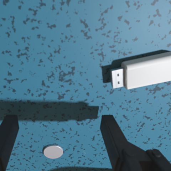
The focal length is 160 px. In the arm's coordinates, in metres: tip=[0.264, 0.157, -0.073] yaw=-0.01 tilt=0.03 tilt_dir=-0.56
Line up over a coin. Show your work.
Coin: pixel (53, 151)
Spot straight below the gripper: (59, 113)
Gap right in the picture: about -0.007 m
Gap up in the picture: about -0.045 m
Picture right, in the arm's axes = (cos(yaw), sin(yaw)) = (cos(-0.01), sin(-0.01)) = (1.000, -0.010)
Picture up, in the arm's axes = (-sin(yaw), cos(yaw)) = (0.010, 1.000)
Move = gap right * picture right + gap up * picture up = -0.007 * (1.000, -0.010) + (-0.045) * (0.010, 1.000) = (-0.007, -0.045) m
Goal = tip + move = (0.264, 0.157) + (-0.007, -0.045) = (0.257, 0.112) m
Distance to move = sqrt((-0.007)^2 + (-0.045)^2) = 0.046 m
Lined up before the move (within 0.02 m)? 0.046 >= 0.02, so no
